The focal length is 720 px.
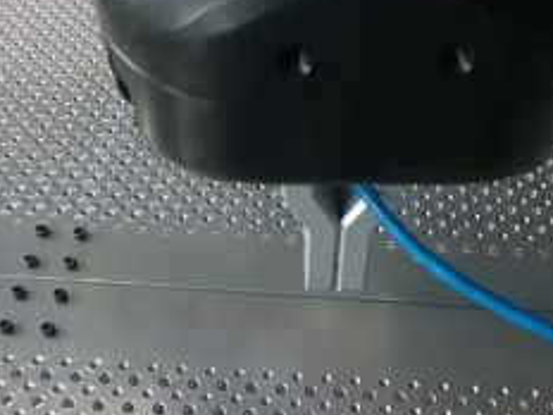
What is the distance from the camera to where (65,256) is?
1.839 feet

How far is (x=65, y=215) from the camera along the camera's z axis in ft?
1.932

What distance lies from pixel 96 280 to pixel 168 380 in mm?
104

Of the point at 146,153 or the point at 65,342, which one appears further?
the point at 146,153

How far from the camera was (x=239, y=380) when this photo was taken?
1.604 ft

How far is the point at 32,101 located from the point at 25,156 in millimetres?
75

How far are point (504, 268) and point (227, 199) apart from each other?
0.228 metres

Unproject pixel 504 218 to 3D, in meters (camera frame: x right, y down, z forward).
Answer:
(0.187, 0.009, 0.595)

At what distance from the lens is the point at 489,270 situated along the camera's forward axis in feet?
1.827

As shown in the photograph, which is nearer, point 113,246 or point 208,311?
point 208,311

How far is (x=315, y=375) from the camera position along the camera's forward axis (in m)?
0.493

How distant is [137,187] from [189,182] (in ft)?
0.145

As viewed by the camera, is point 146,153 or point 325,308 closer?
point 325,308

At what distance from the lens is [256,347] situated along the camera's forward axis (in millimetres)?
507

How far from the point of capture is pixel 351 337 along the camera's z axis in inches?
20.25

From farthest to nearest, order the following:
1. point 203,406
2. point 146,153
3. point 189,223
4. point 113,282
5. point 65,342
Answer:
point 146,153 → point 189,223 → point 113,282 → point 65,342 → point 203,406

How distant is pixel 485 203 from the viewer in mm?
605

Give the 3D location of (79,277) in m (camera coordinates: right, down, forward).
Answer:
(-0.148, 0.053, 0.546)

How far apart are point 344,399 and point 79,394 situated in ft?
0.580

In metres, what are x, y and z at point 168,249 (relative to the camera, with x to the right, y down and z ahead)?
(-0.085, 0.033, 0.567)

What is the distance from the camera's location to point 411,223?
59.0 centimetres

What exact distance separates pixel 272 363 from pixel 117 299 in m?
0.127

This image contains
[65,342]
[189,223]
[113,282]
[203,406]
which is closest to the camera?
[203,406]
